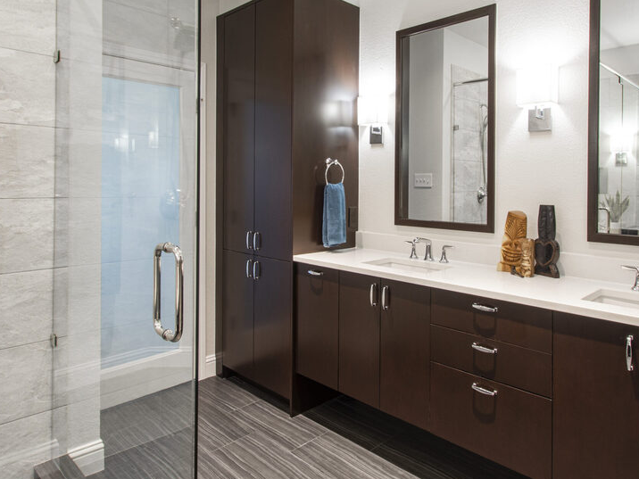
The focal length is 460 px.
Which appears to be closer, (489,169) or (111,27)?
(111,27)

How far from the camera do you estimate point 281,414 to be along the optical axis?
9.30ft

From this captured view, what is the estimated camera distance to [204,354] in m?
3.35

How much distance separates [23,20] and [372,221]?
6.95ft

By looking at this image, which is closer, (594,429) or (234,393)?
(594,429)

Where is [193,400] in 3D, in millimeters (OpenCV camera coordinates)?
(-347, 439, 1316)

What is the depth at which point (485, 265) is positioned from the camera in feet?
8.25

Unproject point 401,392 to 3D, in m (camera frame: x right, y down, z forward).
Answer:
(0.40, 0.74, 2.30)

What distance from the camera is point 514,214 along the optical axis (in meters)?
2.30

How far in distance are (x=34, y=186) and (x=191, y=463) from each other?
137cm

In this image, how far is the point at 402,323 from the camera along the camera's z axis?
226 centimetres

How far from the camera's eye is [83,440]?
5.81 ft

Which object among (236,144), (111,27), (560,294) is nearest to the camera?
(111,27)

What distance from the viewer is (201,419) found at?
278 centimetres

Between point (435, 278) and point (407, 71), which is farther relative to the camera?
point (407, 71)

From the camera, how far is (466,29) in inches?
98.6

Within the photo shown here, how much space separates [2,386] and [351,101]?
2379 mm

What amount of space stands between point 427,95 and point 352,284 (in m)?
1.22

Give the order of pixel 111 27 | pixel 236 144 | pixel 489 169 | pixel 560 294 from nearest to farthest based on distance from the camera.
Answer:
pixel 111 27, pixel 560 294, pixel 489 169, pixel 236 144

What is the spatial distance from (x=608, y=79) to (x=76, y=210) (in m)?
2.33

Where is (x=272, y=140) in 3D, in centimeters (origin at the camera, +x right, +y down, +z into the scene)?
(-28, -60, 277)

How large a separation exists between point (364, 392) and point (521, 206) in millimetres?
1267

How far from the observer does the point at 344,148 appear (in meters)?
2.99
